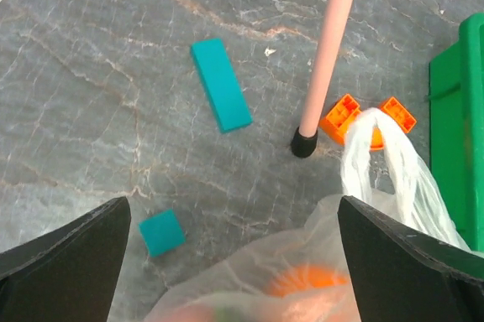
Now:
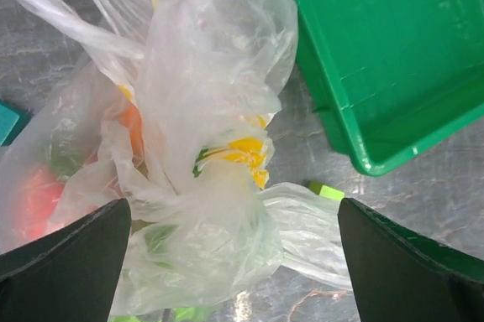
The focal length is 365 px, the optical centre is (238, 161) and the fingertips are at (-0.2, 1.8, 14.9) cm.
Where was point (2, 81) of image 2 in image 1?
[181, 198]
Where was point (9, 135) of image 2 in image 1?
[165, 251]
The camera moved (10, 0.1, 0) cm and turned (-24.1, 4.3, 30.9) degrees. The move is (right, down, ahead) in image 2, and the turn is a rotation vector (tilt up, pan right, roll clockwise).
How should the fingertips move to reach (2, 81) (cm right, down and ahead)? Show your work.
Match in image 1: (181, 198)
Lens distortion: small
Corrected for the turn = (181, 198) rotated by (24.1, -4.3, -30.9) degrees = (138, 81)
Parallax in x = 138 - 2 = 136 px
Pixels from centre = 138 - 238 = -100 px
Depth = (focal length * move right - pixels from centre * move ahead) / parallax = (365 * 10 - (-100) * 0) / 136 = (3650 - 0) / 136 = 3650 / 136 = 26.8 cm
Right of the camera ~ -17.6 cm
Down from the camera ~ -6.0 cm
From the fingertips = (right, down, depth) - fingertips = (-17.6, -6.0, 26.8) - (-0.2, 1.8, 14.9) = (-17.4, -7.8, 11.9) cm
Would closing now pinch that exact spot? no
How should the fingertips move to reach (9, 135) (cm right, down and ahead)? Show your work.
Match in image 1: (165, 251)
Lens distortion: small
Corrected for the turn = (165, 251) rotated by (24.1, -4.3, -30.9) degrees = (155, 134)
Parallax in x = 155 - 9 = 146 px
Pixels from centre = 155 - 238 = -83 px
Depth = (focal length * move right - pixels from centre * move ahead) / parallax = (365 * 10 - (-83) * 0) / 146 = (3650 - 0) / 146 = 3650 / 146 = 25.0 cm
Right of the camera ~ -15.9 cm
Down from the camera ~ -1.8 cm
From the fingertips = (right, down, depth) - fingertips = (-15.9, -1.8, 25.0) - (-0.2, 1.8, 14.9) = (-15.7, -3.6, 10.1) cm
Would closing now pinch that exact spot? no
